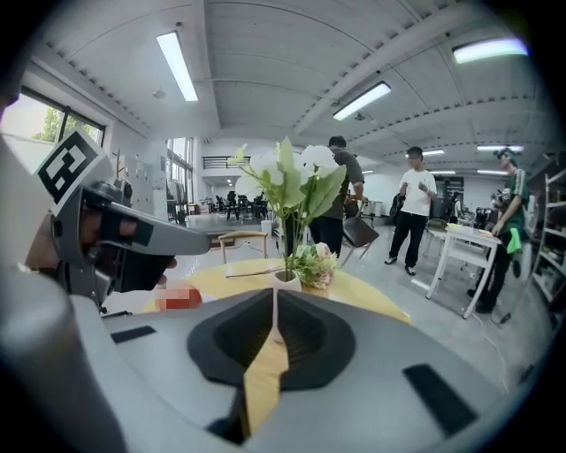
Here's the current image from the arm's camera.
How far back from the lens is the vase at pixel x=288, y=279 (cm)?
around 18.4 centimetres
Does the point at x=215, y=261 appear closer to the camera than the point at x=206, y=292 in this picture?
no
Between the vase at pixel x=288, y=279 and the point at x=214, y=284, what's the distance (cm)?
around 25.9 centimetres
